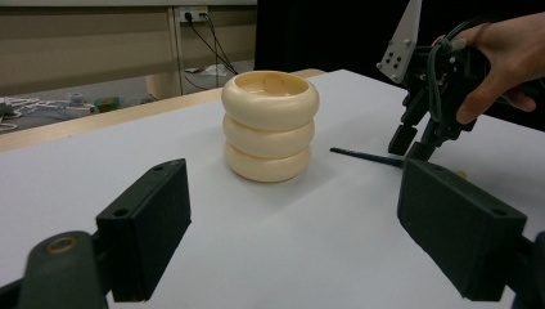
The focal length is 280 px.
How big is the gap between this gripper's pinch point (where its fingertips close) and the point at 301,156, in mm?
194

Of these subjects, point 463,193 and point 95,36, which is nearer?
point 463,193

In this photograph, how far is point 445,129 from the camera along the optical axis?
28.0 cm

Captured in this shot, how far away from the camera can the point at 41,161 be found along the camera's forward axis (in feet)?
1.035

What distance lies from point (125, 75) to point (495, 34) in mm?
1763

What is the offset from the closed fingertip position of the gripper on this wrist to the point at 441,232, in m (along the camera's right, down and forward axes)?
(0.038, 0.015, -0.035)

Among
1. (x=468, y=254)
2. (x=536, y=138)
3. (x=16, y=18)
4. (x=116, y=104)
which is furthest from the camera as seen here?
(x=116, y=104)

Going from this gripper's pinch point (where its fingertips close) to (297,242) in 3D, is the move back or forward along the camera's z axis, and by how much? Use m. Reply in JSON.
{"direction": "forward", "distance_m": 0.132}

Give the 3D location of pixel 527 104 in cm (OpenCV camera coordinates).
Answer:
(26.8, -5.2, 29.1)

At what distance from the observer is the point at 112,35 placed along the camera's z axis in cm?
147.7

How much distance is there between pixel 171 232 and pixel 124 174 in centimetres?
25.8

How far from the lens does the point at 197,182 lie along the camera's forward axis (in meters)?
0.304

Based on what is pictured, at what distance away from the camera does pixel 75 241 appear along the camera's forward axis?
0.199 feet

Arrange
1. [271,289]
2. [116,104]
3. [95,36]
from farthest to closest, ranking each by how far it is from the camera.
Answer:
[116,104] → [95,36] → [271,289]

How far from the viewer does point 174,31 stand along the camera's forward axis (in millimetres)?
1629

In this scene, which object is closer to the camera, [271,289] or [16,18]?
[271,289]

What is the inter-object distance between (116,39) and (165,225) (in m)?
1.754

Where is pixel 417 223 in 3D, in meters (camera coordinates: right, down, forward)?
(0.047, 0.022, 0.090)

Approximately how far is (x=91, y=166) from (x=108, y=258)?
29.9cm

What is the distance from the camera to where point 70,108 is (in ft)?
6.718

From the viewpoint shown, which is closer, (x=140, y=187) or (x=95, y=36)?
(x=140, y=187)

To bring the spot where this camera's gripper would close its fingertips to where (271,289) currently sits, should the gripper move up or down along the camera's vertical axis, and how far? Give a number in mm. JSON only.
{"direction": "down", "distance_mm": 92}

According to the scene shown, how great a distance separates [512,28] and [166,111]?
0.469 metres

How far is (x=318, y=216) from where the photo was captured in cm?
27.3

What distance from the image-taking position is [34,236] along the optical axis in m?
0.232

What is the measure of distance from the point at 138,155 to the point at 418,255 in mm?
320

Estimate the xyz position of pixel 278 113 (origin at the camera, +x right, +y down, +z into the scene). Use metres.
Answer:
(0.005, -0.038, 0.259)
